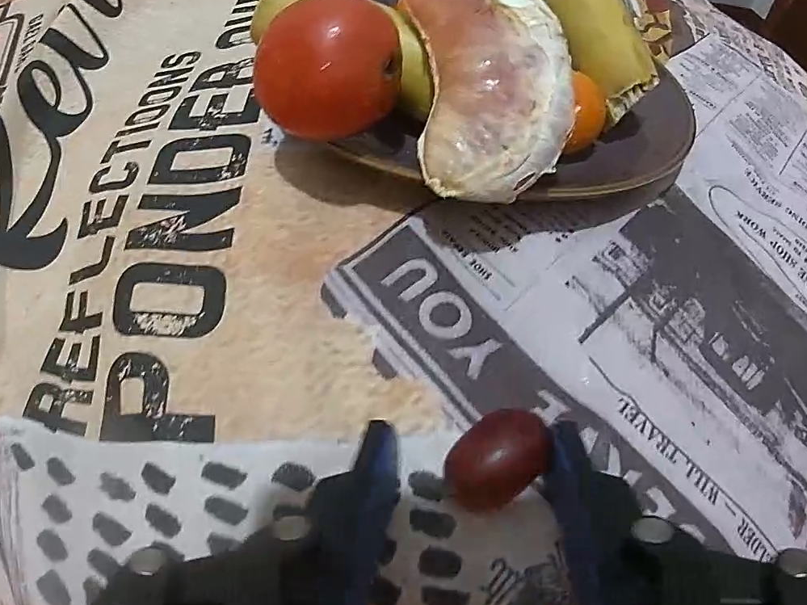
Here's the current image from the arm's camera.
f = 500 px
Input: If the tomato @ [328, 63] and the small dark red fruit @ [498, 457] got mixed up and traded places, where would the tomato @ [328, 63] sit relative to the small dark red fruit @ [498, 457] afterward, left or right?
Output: Right.
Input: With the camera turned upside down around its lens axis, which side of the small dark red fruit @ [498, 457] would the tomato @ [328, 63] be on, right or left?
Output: Right.
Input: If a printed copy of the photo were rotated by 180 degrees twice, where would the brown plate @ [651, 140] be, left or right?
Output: Right.
